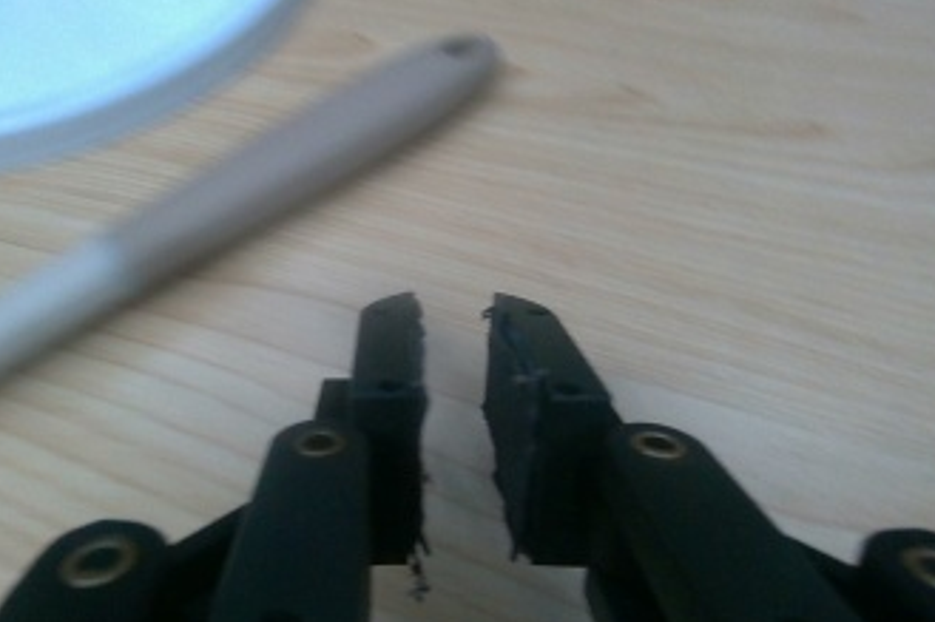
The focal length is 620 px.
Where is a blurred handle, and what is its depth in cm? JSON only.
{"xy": [217, 208], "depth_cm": 14.2}
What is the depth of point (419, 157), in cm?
16.9
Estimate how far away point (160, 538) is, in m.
0.06
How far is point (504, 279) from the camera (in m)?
0.15
